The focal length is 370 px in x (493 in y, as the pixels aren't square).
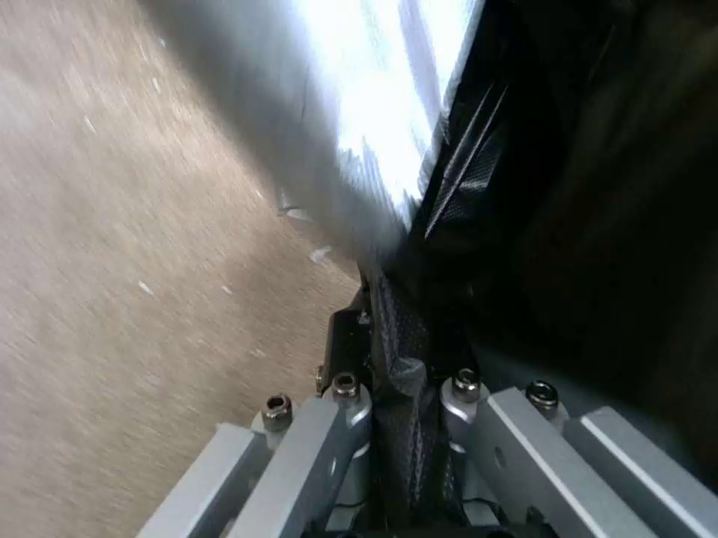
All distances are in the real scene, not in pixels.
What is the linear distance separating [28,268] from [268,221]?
0.205 meters

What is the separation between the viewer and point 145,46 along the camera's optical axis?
1.422ft

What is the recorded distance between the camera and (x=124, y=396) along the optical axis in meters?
0.287

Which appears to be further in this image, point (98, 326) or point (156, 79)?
point (156, 79)

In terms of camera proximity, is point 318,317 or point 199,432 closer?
point 199,432

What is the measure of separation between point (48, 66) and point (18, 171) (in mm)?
110

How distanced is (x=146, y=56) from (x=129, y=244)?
8.00 inches

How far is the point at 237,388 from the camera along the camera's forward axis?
316 mm

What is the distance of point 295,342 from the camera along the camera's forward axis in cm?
35.3

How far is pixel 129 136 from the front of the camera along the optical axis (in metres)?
0.380

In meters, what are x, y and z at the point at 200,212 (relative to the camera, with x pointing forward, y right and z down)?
(0.372, -0.162, -0.048)

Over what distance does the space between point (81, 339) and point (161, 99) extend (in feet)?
0.741

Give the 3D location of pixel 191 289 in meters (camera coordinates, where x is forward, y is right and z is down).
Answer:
(0.337, -0.154, 0.010)

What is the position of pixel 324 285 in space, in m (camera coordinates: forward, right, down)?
(0.392, -0.035, 0.009)

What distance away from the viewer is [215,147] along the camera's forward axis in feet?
1.355

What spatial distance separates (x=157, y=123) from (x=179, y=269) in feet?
0.473

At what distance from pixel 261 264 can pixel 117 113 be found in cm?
19.9

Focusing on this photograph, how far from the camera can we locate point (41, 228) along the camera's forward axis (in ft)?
1.026

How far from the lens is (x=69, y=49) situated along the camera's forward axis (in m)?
0.396

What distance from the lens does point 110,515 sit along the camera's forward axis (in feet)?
0.864

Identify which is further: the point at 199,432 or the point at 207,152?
the point at 207,152
